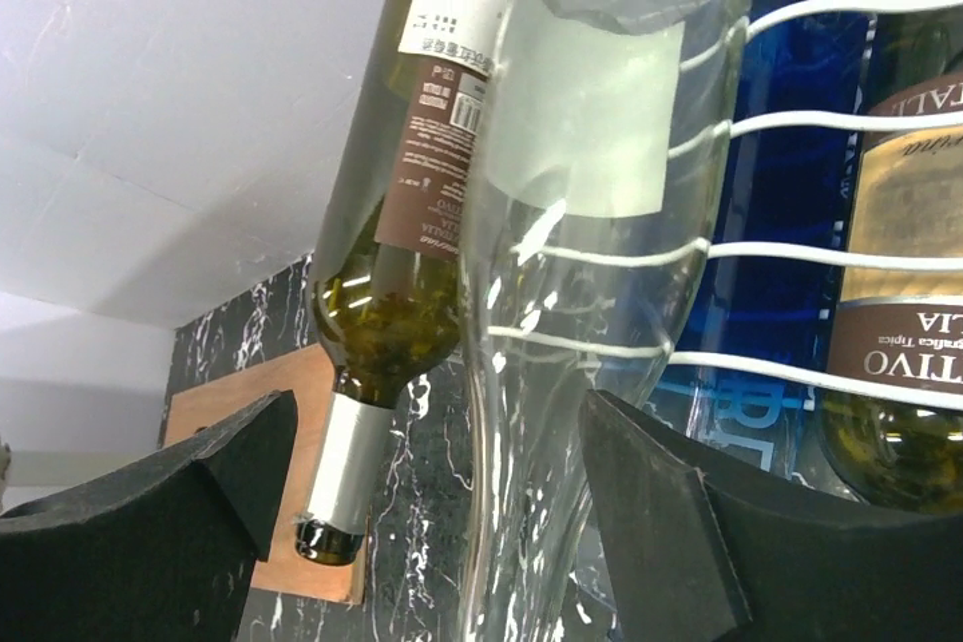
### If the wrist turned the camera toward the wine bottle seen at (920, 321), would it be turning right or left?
right

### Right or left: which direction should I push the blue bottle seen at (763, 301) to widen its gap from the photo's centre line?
right

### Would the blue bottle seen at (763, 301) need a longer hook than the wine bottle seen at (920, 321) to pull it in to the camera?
yes

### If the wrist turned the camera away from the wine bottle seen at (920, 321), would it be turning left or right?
left

